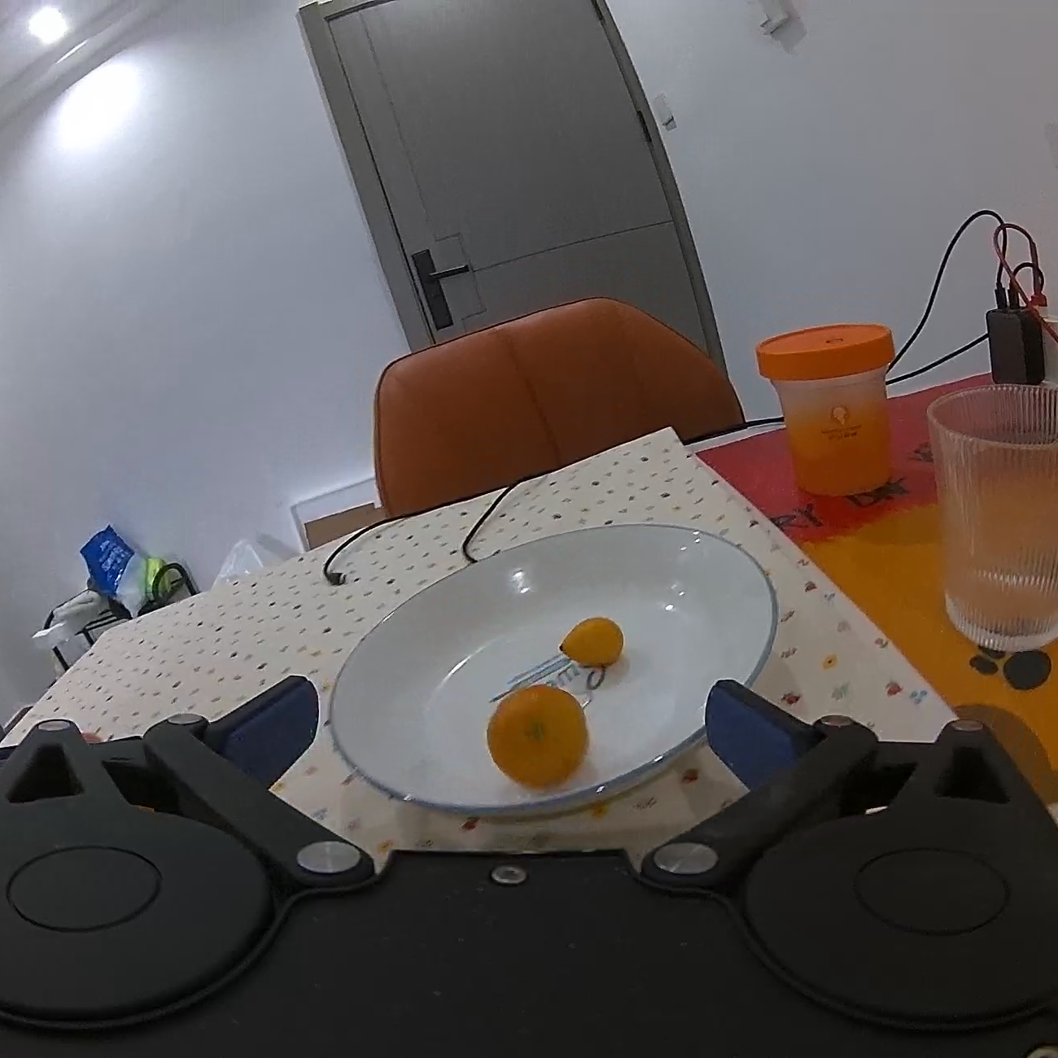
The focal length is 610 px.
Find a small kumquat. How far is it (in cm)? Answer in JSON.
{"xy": [596, 640], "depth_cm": 28.1}
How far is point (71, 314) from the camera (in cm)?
156.3
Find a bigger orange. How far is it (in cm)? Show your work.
Pixel: (537, 733)
Endpoints: (486, 737), (588, 737)
Size in pixels = 588 − 486 = 102 px
Physical size ≈ 4.0 cm
Depth = focal length × physical size ÷ size in pixels = 610 × 4.0 ÷ 102 = 23.9 cm
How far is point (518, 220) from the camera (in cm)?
156.2
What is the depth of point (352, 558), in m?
0.560
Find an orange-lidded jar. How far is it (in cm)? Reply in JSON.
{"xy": [830, 408], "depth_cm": 35.5}
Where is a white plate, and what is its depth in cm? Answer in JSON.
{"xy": [460, 619], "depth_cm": 34.0}
